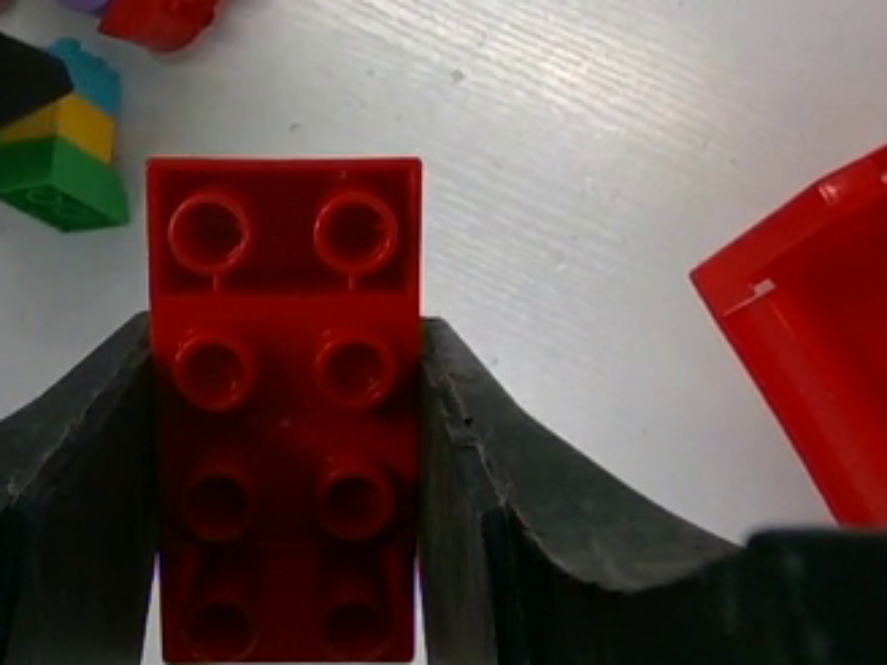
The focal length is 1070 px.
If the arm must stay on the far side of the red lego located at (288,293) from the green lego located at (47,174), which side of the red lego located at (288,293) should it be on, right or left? right
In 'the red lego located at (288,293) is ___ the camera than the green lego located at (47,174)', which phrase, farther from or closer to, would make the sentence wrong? farther from
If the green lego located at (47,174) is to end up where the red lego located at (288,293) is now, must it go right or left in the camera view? right
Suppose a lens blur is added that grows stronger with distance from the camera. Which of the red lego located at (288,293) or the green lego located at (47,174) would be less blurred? the red lego
